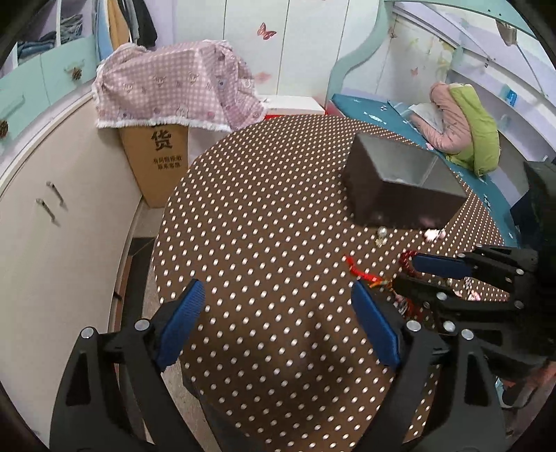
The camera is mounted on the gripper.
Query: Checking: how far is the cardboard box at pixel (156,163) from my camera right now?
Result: 88.3cm
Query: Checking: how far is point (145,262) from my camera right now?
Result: 91.5cm
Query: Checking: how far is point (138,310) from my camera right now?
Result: 77.0cm
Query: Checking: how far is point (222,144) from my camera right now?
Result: 30.5cm
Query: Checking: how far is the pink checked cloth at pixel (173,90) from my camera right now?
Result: 62.7cm
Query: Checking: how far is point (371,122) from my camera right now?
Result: 109.5cm
